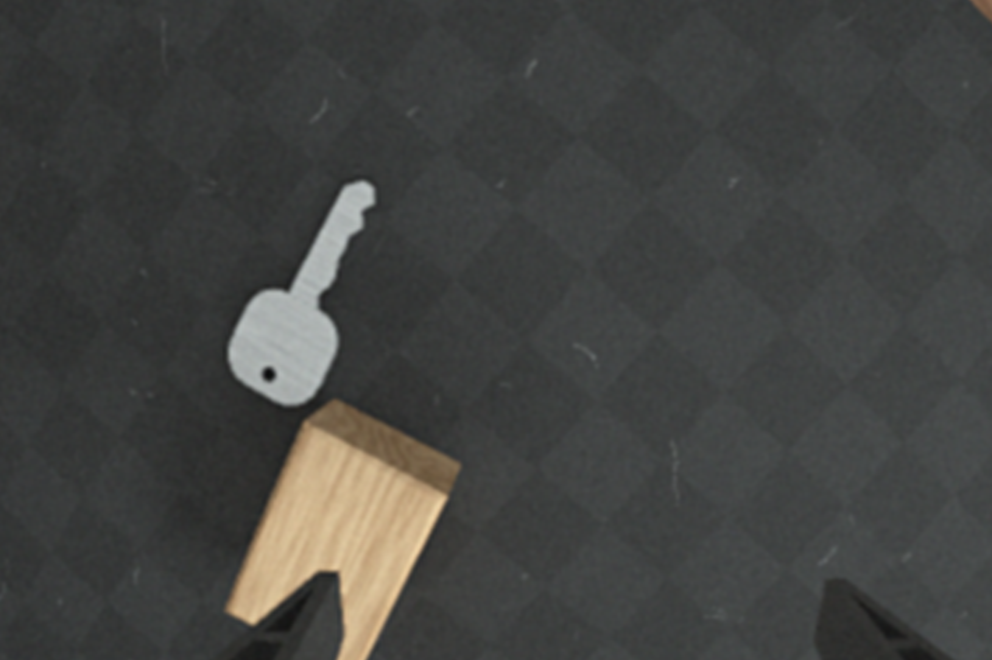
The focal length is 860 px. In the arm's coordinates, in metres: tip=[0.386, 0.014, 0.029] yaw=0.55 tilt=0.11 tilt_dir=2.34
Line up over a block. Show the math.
Block: pixel (345, 521)
Spot straight below the gripper: (577, 504)
Offset right in the image ≈ -0.050 m
Offset up in the image ≈ 0.004 m
Image right, in the arm's axes = (cos(yaw), sin(yaw)) = (cos(0.55), sin(0.55)) = (0.853, 0.523)
Image up, in the arm's axes = (-sin(yaw), cos(yaw)) = (-0.523, 0.853)
Move = offset right * image right + offset up * image up = -0.050 * (0.853, 0.523) + 0.004 * (-0.523, 0.853) = (-0.045, -0.023) m
New position = tip + move = (0.386, 0.014) + (-0.045, -0.023) = (0.341, -0.009) m
Length of the move = sqrt((-0.045)^2 + (-0.023)^2) = 0.051 m
Lined up to begin with (within 0.02 m)? 0.051 >= 0.02, so no
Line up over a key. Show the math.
Key: pixel (297, 314)
Spot straight below the gripper: (577, 504)
Offset right in the image ≈ -0.068 m
Offset up in the image ≈ 0.046 m
Image right, in the arm's axes = (cos(yaw), sin(yaw)) = (cos(0.55), sin(0.55)) = (0.853, 0.523)
Image up, in the arm's axes = (-sin(yaw), cos(yaw)) = (-0.523, 0.853)
Move = offset right * image right + offset up * image up = -0.068 * (0.853, 0.523) + 0.046 * (-0.523, 0.853) = (-0.082, 0.004) m
New position = tip + move = (0.386, 0.014) + (-0.082, 0.004) = (0.304, 0.018) m
Length of the move = sqrt((-0.082)^2 + 0.004^2) = 0.082 m
Lined up to begin with (within 0.02 m)? 0.082 >= 0.02, so no
